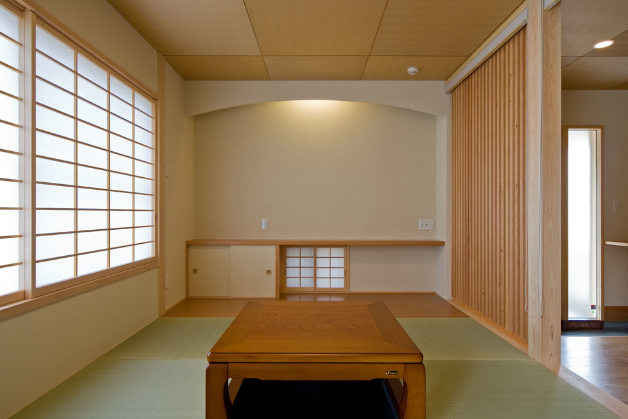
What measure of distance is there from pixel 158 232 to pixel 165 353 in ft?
4.13

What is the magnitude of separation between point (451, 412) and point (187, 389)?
1.42 m

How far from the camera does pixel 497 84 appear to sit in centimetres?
306

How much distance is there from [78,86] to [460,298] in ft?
12.8

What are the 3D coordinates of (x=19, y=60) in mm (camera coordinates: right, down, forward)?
(-1551, -783, 1878)

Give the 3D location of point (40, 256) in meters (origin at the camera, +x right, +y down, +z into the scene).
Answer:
(-1.54, 0.26, 2.01)

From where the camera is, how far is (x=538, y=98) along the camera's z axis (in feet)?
7.86

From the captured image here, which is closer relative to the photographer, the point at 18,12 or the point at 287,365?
the point at 287,365

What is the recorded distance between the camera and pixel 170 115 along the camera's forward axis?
374cm

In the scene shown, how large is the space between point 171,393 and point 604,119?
4930mm

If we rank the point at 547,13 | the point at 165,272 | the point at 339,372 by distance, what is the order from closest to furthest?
the point at 339,372 < the point at 547,13 < the point at 165,272

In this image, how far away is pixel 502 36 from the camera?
2908 millimetres

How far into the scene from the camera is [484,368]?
229cm

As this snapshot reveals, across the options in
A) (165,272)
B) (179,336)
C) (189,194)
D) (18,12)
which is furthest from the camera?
(189,194)

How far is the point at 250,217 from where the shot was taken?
4402 millimetres

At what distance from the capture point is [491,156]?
3.18 m

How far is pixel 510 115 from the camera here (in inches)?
112

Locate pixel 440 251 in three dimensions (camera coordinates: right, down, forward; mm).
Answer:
(1533, 511, 4320)

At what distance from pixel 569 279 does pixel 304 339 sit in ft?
11.9

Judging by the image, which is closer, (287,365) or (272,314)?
(287,365)

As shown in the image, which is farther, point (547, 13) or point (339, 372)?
point (547, 13)

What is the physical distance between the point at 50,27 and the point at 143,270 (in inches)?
74.3

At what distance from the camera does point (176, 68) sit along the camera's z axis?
3.81 m
